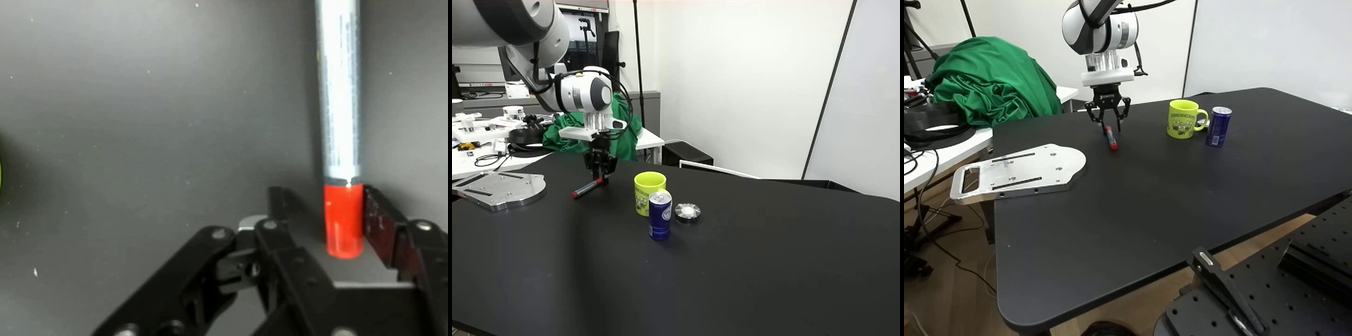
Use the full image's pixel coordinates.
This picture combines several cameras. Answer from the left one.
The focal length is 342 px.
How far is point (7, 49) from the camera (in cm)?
17.9
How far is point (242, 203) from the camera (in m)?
0.179
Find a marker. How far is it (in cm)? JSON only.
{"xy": [341, 117], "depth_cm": 14.8}
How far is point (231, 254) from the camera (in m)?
0.116
